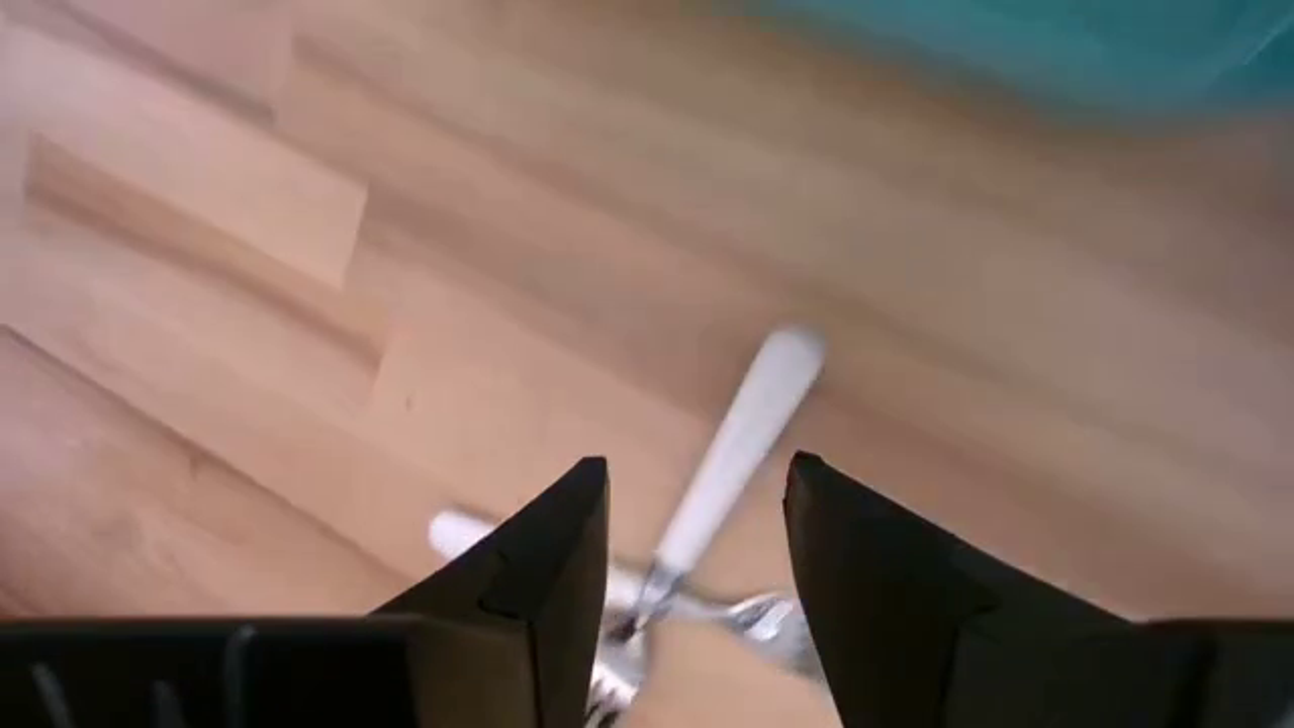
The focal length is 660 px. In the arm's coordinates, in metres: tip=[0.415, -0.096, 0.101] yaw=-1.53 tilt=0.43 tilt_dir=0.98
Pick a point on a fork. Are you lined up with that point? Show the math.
Fork: at (783, 371)
Where the gripper would land: (787, 399)
Error right in the picture ~ -0.002 m
Error up in the picture ~ 0.008 m
Picture right, in the arm's axes = (cos(yaw), sin(yaw)) = (cos(-1.53), sin(-1.53)) = (0.041, -0.999)
Picture up, in the arm's axes = (-sin(yaw), cos(yaw)) = (0.999, 0.041)
Move = error right * picture right + error up * picture up = -0.002 * (0.041, -0.999) + 0.008 * (0.999, 0.041) = (0.008, 0.002) m
New position = tip + move = (0.415, -0.096) + (0.008, 0.002) = (0.423, -0.094) m
Length of the move = sqrt(0.008**2 + 0.002**2) = 0.008 m
Lined up (within 0.02 m)? 0.008 < 0.02, so yes
